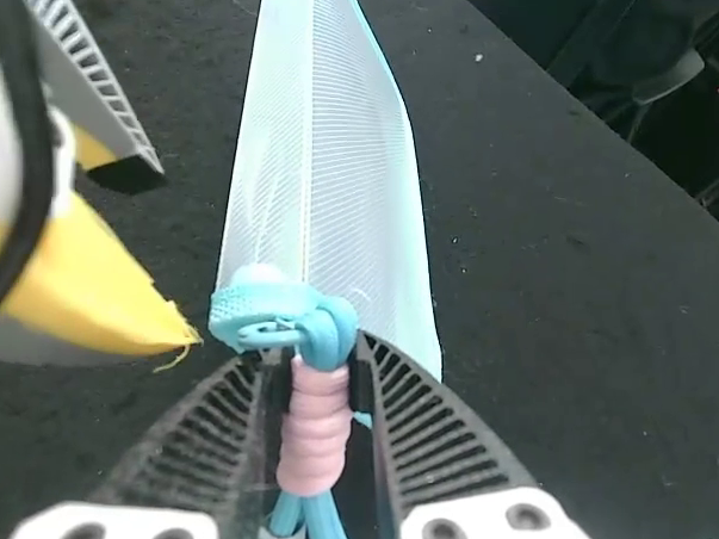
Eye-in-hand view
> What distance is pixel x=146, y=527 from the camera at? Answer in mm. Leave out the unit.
74
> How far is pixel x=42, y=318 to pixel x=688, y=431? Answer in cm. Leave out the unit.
29.2
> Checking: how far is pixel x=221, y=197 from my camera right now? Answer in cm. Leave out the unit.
26.4
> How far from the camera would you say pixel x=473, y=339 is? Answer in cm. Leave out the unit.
26.2
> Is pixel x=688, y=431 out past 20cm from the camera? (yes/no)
yes
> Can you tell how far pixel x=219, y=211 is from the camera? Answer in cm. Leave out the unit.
25.9
